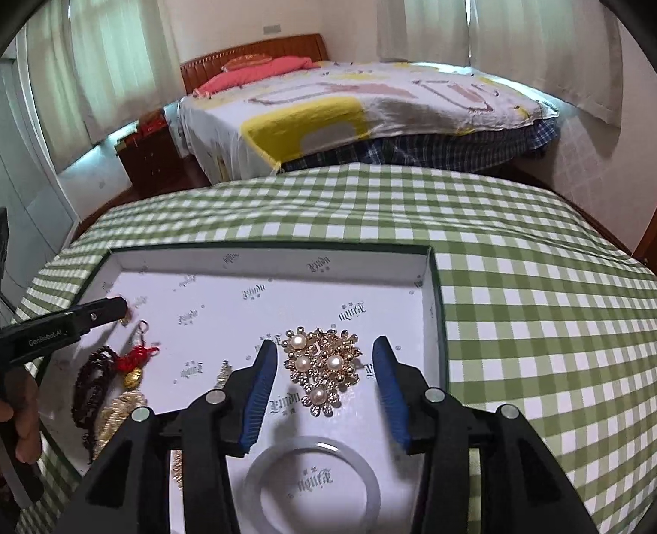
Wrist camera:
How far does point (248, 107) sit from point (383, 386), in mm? About 568mm, straight-line.
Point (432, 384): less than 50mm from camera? no
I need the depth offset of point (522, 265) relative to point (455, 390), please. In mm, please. Around 55mm deeper.
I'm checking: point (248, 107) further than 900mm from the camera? no
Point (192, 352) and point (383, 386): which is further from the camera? That's point (192, 352).
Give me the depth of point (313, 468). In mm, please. About 107mm from the camera.
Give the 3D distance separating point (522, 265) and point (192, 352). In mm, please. My estimate is 276mm.
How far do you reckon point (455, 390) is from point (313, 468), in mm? roughly 92mm
